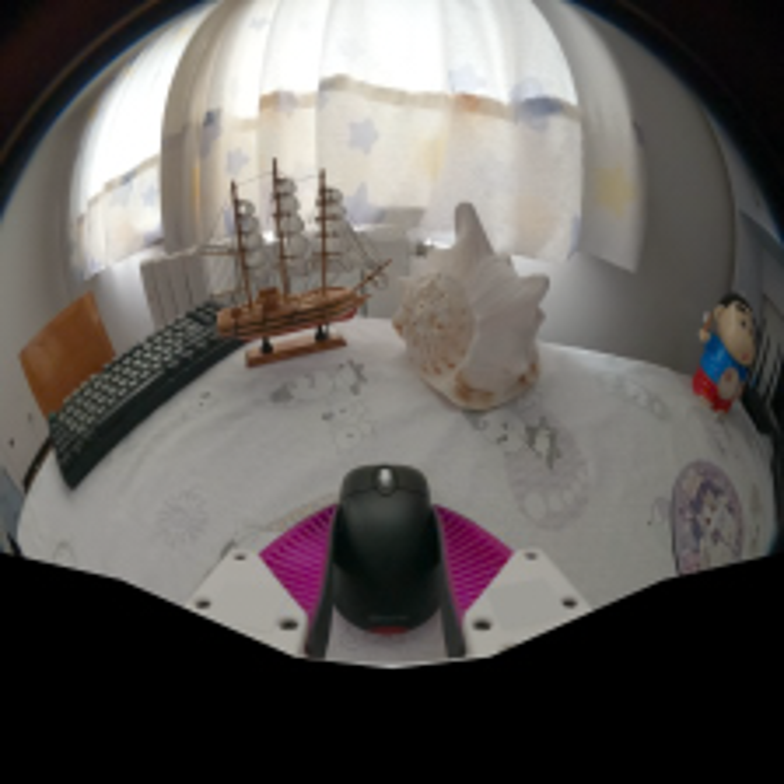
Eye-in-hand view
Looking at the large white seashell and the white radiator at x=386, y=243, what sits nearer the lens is the large white seashell.
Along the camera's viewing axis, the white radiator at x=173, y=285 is 663 mm out.
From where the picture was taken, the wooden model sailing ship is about 327 mm away.
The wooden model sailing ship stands 200 mm high.
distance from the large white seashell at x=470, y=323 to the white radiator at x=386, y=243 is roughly 334 mm
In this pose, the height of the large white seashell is 163 mm.
